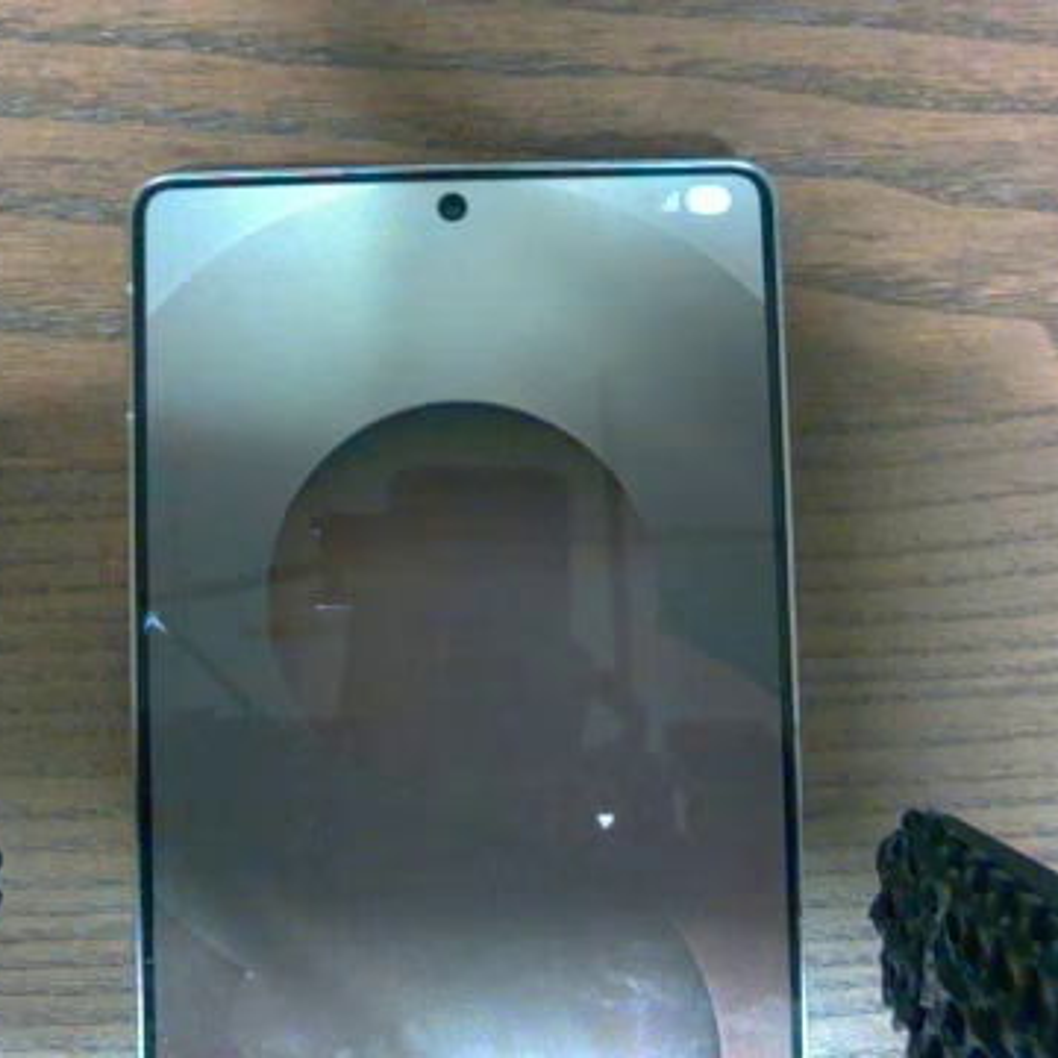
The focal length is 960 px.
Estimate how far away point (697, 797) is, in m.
0.112
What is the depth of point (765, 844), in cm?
11.2
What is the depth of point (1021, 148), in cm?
12.4
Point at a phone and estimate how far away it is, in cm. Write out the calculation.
Position in the image: (468, 671)
Endpoints: (134, 621), (792, 606)
Size in pixels = √((792 - 134)² + (621 - 606)²) = 658 px
Physical size ≈ 7.7 cm
Distance = focal length × physical size / size in pixels = 960 × 7.7 / 658 = 11.2 cm
